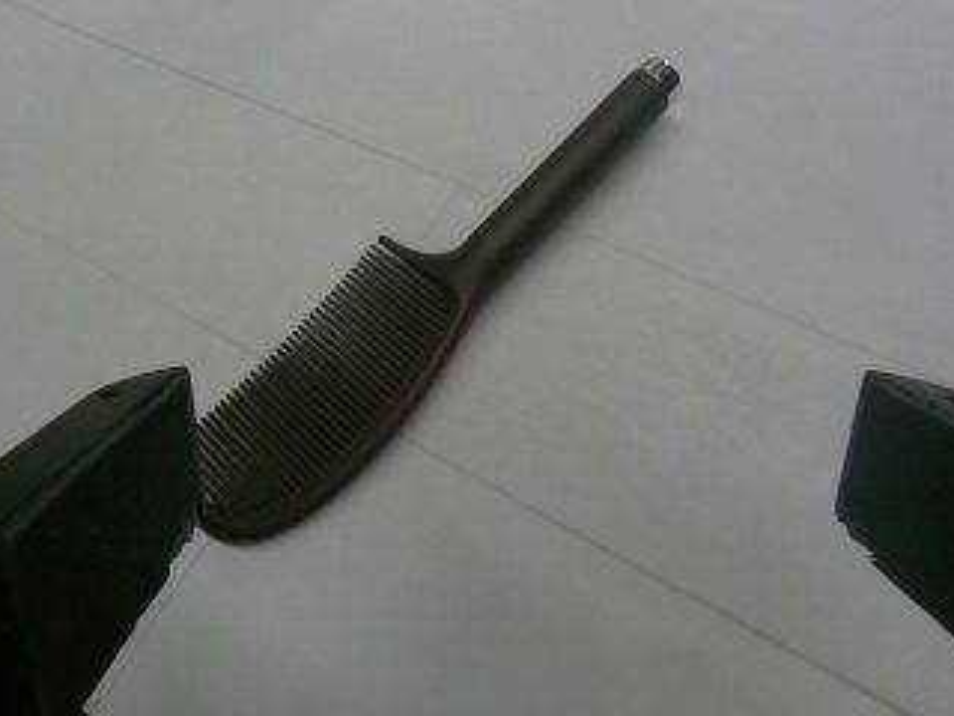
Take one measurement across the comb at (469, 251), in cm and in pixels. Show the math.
Real span ~ 21.9 cm
Edges: (203, 524), (660, 58)
Apparent span = sqrt((660 - 203)**2 + (524 - 58)**2) = 653 px
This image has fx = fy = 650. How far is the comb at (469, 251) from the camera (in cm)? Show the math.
Depth = focal length * real span / apparent span = 650 * 21.9 / 653 = 21.8 cm
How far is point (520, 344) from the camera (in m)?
0.21
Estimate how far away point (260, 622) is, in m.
0.18
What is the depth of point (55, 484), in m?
0.06
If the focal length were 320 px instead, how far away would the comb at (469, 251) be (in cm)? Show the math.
Depth = focal length * real span / apparent span = 320 * 21.9 / 653 = 10.7 cm
